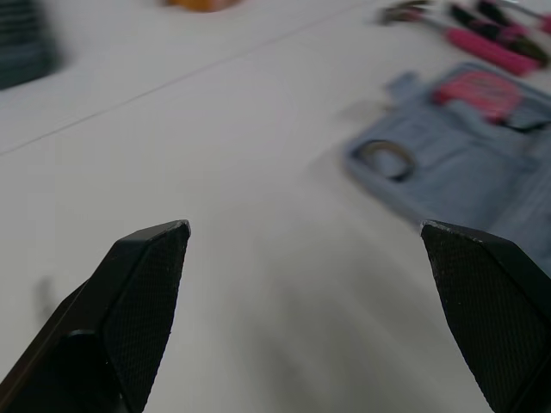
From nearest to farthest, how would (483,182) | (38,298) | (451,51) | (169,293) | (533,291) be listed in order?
1. (533,291)
2. (169,293)
3. (38,298)
4. (483,182)
5. (451,51)

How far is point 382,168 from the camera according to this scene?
0.26 m

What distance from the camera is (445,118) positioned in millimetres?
299

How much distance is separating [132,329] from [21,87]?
0.40 meters

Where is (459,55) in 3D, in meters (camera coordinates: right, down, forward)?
(0.207, -0.169, 0.381)

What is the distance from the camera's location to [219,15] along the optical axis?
1.462 feet

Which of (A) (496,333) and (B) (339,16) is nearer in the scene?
(A) (496,333)

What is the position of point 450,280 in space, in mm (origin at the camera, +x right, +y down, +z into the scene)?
(45, 19, 87)

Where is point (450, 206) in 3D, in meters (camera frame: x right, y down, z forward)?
(0.125, 0.001, 0.243)

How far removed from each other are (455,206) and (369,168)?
0.219ft

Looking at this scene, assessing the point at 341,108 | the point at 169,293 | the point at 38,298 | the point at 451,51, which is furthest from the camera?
the point at 451,51

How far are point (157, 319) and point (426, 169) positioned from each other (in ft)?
0.80

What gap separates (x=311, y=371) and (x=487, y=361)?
123 millimetres

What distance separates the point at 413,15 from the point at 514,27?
113 mm

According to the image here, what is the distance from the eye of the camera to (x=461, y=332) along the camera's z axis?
81 millimetres

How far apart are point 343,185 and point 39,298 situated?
0.21 metres

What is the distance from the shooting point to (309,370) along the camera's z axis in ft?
0.58

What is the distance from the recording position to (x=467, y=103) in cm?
29.8

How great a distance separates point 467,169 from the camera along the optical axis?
0.27m

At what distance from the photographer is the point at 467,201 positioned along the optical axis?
24.5cm

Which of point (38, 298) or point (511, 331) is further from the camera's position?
point (38, 298)

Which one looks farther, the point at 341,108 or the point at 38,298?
the point at 341,108

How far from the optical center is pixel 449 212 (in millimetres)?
240
